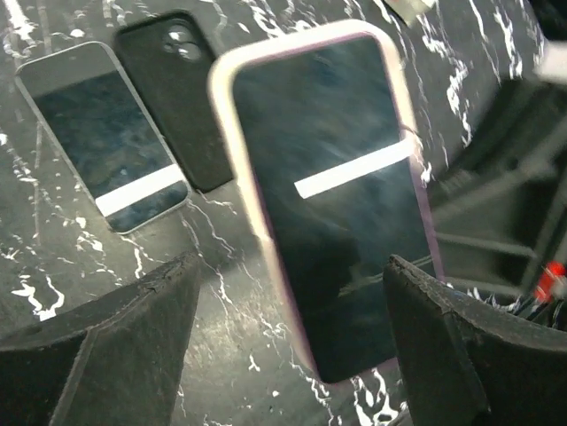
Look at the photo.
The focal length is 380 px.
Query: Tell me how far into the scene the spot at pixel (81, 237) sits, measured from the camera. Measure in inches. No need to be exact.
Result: roughly 12 in
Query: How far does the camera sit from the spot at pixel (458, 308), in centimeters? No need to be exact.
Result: roughly 9 cm
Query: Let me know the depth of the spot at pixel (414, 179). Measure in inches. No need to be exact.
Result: roughly 7 in
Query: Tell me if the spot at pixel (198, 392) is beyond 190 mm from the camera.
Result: yes
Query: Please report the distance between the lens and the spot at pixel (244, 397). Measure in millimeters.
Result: roughly 329 mm
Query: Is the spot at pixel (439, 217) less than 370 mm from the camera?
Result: yes
